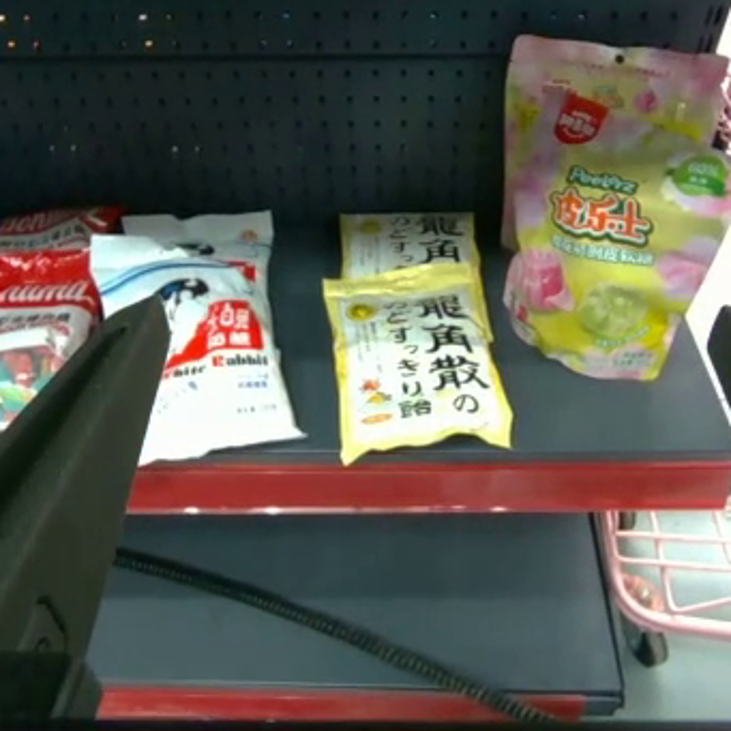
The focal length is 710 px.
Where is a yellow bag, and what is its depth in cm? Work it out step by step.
Pixel: (419, 378)
Opposite edges: (336, 370), (490, 354)
Span in the image = √((490 − 336)² + (370 − 354)²) = 155 px
Real span ≈ 12.1 cm
Distance from the camera = focal length × real span ÷ span in the image = 710 × 12.1 ÷ 155 = 55.4 cm
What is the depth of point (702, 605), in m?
0.79
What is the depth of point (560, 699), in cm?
77.5
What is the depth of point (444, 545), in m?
0.88
